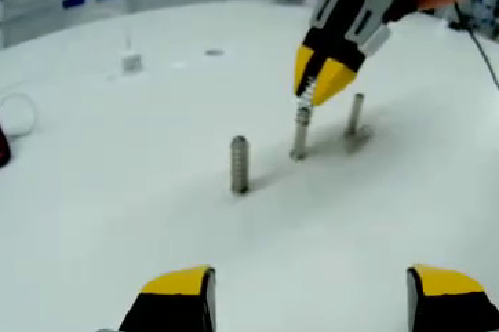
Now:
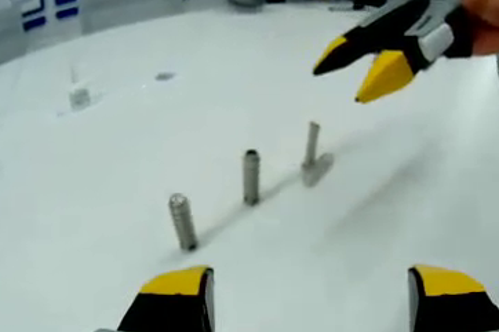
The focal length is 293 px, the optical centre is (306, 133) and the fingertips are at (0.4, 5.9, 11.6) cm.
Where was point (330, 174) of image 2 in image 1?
[369, 141]
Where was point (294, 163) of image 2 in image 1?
[337, 129]
